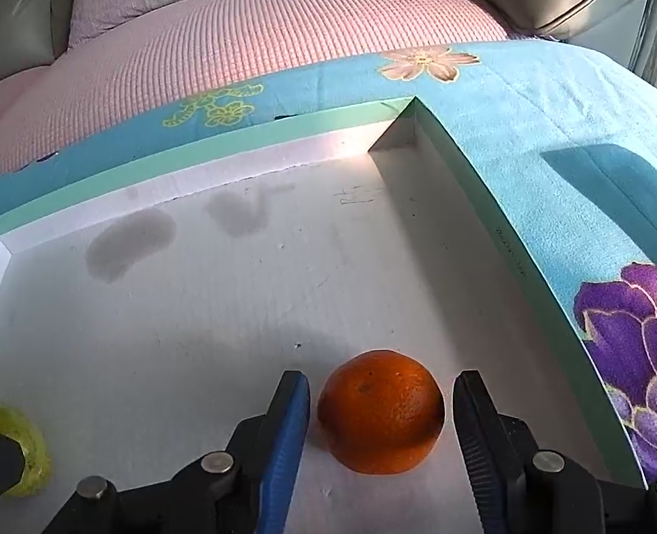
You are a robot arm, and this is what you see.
[request] At what distance from the camera does point (423,95) appear? Measure in mm. No need to be exact. Tell me briefly.
[reply] The camera is separated from point (423,95) by 275 mm.
[request] Need depth of point (90,266) from the camera. Measure in mm. No need to be exact. Tell me briefly.
[reply] Point (90,266) appears at a camera distance of 215 mm.
[request] Is point (131,103) more distant from the camera than 560 mm?
[reply] no
